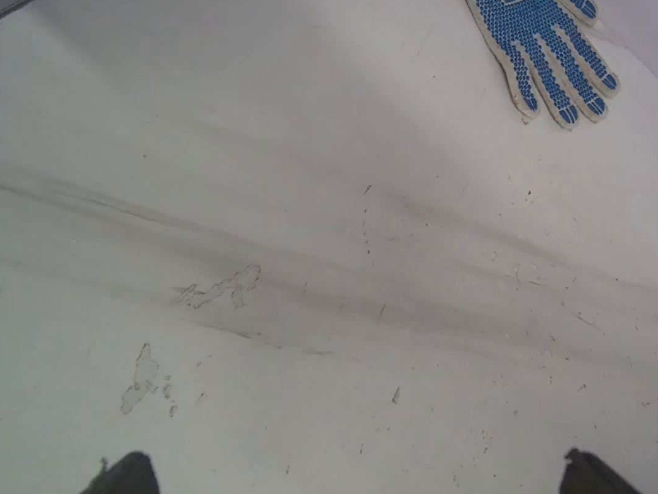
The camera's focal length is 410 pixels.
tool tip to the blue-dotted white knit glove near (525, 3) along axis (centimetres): 35.4
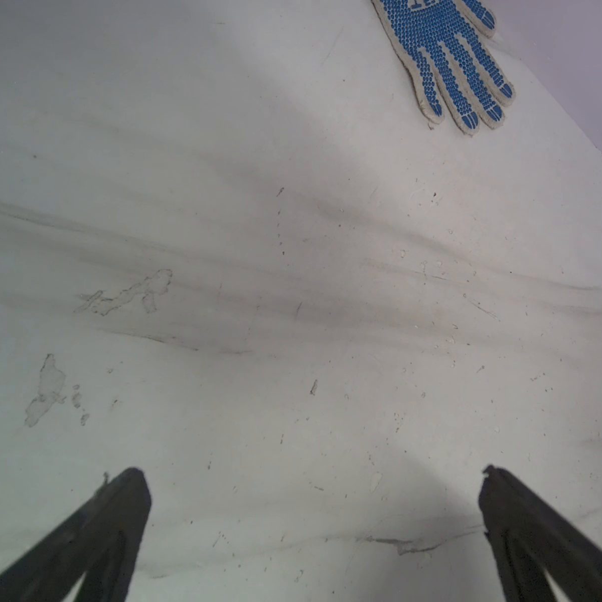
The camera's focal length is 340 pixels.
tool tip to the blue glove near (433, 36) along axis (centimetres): 30.9
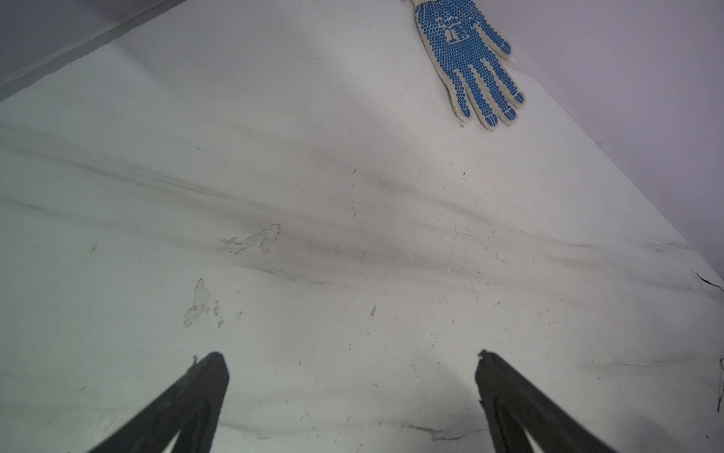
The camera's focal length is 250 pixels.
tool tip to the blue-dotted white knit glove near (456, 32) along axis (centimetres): 33.4
